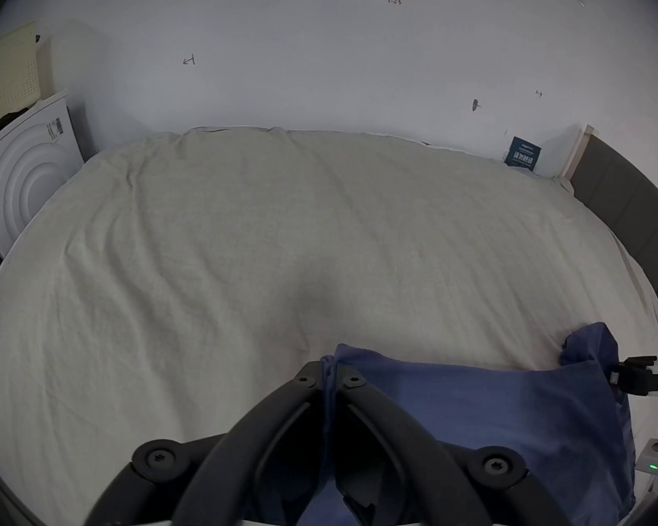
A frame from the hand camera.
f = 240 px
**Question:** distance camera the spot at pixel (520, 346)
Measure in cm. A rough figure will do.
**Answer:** 22 centimetres

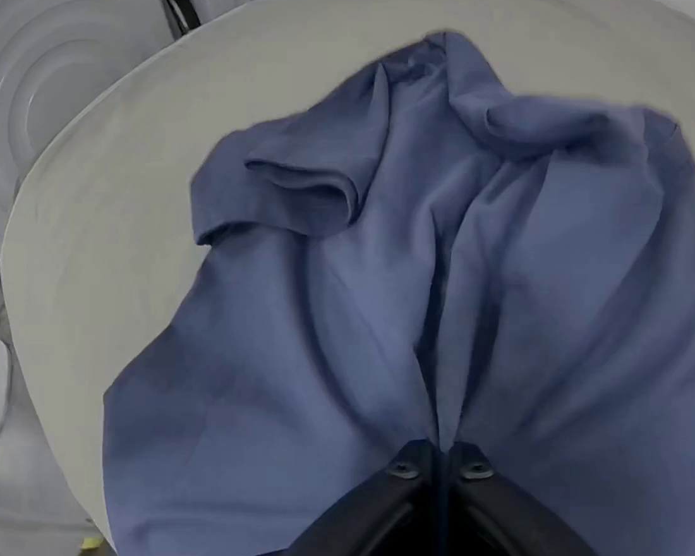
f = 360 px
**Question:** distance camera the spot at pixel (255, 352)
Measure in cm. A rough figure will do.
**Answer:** 16 centimetres

